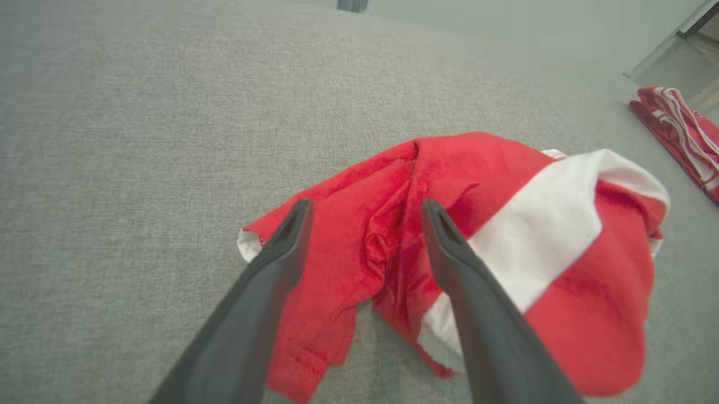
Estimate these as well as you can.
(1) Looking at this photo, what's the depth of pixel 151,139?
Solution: roughly 0.157 metres
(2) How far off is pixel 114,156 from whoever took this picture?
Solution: roughly 0.147 metres
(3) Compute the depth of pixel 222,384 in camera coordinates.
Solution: roughly 0.054 metres
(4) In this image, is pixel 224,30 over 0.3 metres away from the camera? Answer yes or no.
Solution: no
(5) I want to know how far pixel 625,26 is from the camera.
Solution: roughly 0.770 metres
